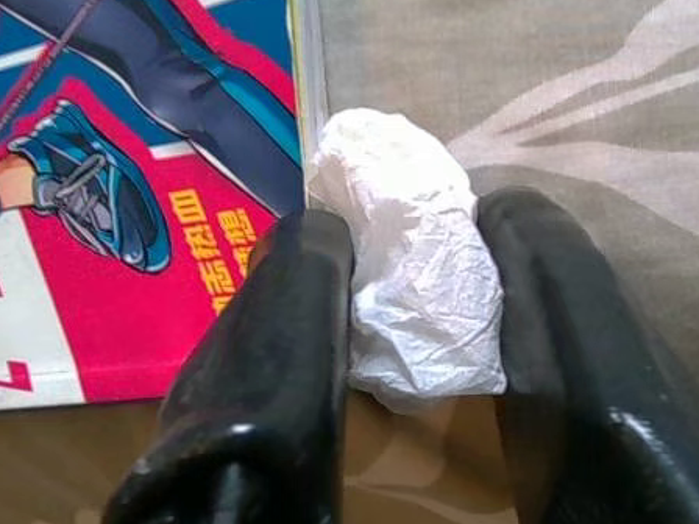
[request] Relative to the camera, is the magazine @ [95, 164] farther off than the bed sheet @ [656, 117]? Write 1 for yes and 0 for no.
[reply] 1
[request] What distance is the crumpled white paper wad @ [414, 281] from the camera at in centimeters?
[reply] 8.4 centimetres
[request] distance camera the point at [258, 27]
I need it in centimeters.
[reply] 10.9 centimetres
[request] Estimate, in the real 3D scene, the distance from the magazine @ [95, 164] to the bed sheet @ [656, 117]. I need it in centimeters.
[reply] 9.8 centimetres
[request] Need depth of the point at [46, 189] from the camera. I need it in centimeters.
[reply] 12.6 centimetres
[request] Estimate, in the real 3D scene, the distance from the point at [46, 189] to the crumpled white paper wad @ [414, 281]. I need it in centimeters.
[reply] 8.0 centimetres
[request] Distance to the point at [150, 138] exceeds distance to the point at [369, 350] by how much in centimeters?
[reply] 3.3 centimetres
